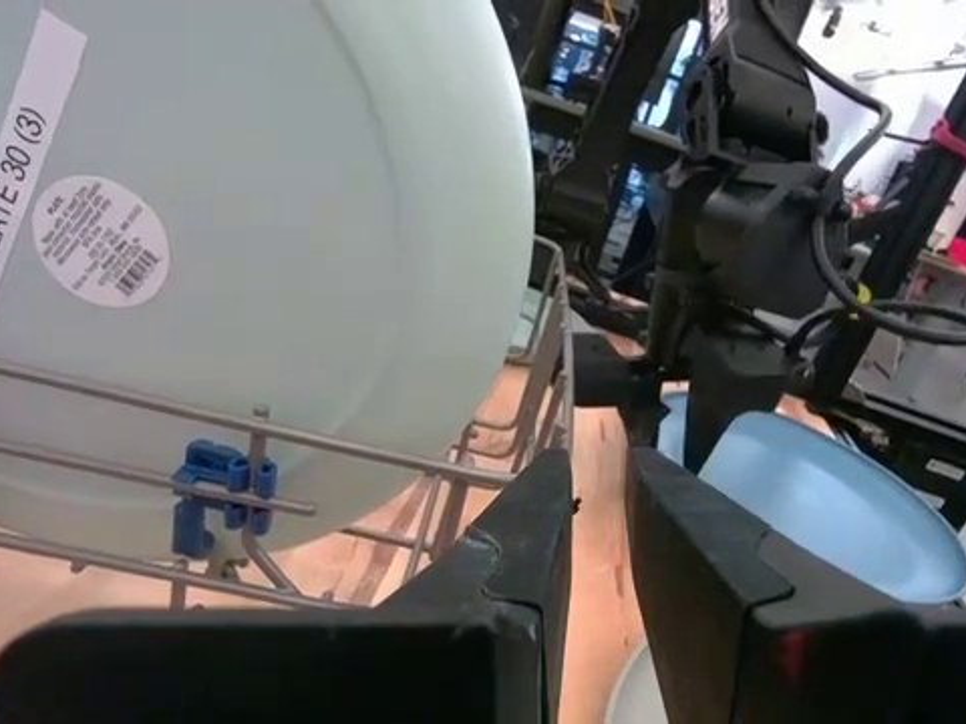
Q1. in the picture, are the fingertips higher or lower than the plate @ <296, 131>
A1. lower

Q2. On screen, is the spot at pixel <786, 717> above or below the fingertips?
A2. below

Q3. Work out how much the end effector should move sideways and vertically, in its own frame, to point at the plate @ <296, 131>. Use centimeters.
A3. 6.8 centimeters left, then 5.6 centimeters up

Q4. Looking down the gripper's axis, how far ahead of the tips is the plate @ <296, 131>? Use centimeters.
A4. 6.5 centimeters

